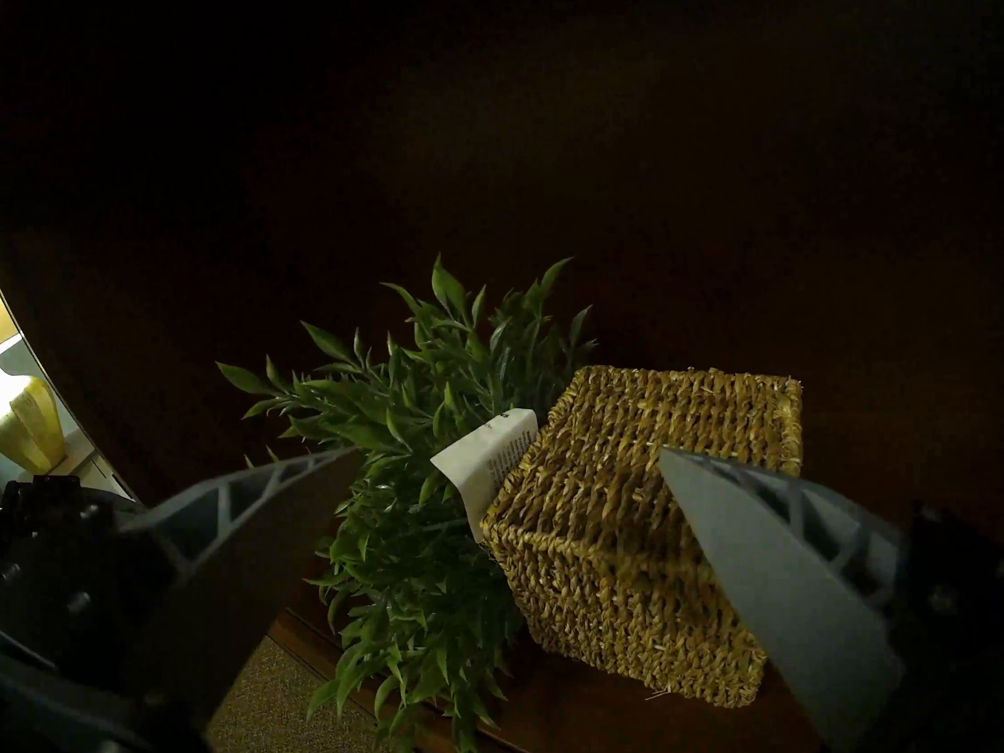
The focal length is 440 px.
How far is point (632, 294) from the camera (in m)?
0.347
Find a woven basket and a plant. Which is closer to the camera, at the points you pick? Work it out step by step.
Woven basket: at (590, 537), depth ≈ 16.1 cm
Plant: at (434, 624), depth ≈ 18.7 cm
Compare the depths: 16.1 < 18.7
Closer to the camera: woven basket
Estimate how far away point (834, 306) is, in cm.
27.6
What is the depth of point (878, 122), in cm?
21.1
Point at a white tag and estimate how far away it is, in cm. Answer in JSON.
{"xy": [478, 463], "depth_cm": 19.6}
